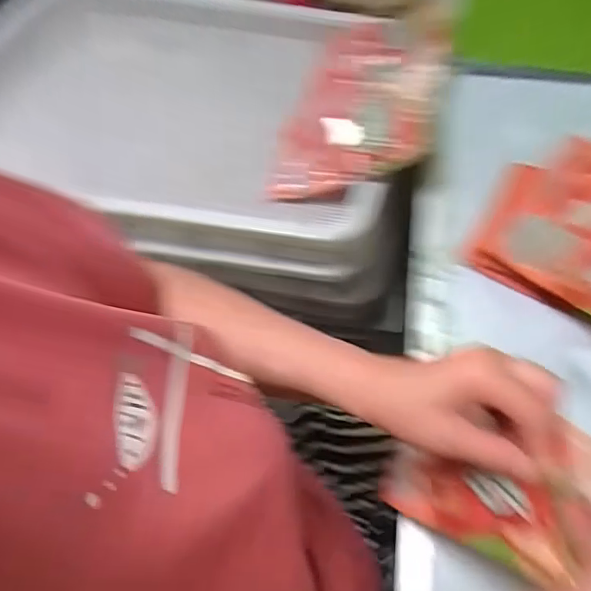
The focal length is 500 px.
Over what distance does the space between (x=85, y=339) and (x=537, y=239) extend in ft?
1.449

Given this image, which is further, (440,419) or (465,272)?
(465,272)

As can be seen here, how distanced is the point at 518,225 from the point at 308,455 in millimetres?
342

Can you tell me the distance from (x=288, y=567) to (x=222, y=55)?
866mm

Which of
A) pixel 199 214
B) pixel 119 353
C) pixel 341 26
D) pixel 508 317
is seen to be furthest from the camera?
pixel 341 26

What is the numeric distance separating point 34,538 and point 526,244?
48.4 centimetres

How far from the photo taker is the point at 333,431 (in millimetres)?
560

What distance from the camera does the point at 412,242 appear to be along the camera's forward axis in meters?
0.580

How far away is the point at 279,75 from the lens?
86.2 centimetres

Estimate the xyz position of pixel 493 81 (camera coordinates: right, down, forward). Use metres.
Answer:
(0.284, -0.300, 0.689)

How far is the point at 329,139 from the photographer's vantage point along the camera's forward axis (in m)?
0.682

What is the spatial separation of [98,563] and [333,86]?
2.359 feet

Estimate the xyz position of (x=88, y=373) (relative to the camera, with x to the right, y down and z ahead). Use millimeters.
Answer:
(-84, 35, 238)

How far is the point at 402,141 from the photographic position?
0.599 metres

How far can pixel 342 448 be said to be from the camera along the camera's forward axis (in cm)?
55.1

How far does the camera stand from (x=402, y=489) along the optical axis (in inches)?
15.06

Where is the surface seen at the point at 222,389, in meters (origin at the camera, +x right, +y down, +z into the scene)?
(-0.037, 0.055, 0.297)

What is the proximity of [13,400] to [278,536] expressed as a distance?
13.9cm

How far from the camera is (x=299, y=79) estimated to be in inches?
32.94

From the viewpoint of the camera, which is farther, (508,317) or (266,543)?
(508,317)

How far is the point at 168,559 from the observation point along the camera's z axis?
0.734 ft

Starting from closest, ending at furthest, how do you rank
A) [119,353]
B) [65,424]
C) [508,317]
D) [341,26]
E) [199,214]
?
[65,424]
[119,353]
[508,317]
[199,214]
[341,26]
